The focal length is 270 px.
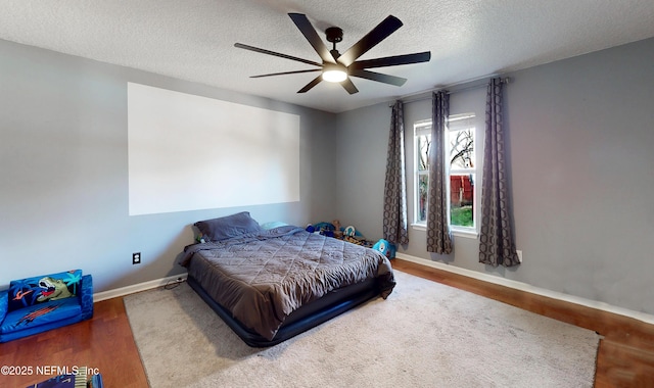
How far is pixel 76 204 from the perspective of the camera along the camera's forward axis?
279cm

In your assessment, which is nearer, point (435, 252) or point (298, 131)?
point (435, 252)

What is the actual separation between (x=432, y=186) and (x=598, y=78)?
1.98 m

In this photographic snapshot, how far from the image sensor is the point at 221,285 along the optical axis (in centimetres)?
238

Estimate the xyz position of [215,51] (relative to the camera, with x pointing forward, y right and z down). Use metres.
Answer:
(2.69, -1.12, -1.43)

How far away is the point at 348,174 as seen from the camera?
5.14m

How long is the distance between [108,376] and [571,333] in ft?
11.9

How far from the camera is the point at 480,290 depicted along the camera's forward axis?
3184 mm

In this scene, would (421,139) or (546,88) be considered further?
(421,139)

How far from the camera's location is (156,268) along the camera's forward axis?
130 inches

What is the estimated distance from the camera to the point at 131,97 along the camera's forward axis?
10.1 ft

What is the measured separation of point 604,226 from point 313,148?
3.97 m

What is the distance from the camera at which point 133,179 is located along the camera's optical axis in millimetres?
3109

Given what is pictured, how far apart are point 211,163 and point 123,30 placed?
1.72 metres

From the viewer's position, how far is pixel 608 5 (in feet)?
6.48

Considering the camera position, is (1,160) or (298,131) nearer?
(1,160)

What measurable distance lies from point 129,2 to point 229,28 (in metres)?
0.69

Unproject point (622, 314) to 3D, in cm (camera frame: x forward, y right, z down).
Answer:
(260, 287, 118)

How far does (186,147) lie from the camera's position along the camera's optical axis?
3.48 meters

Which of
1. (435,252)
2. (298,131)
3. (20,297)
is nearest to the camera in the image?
(20,297)

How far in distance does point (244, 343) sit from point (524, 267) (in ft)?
10.5

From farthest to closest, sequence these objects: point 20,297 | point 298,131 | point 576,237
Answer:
point 298,131 > point 576,237 > point 20,297

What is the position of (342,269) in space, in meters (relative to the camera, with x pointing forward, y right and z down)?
(2.56, 0.15, 0.72)
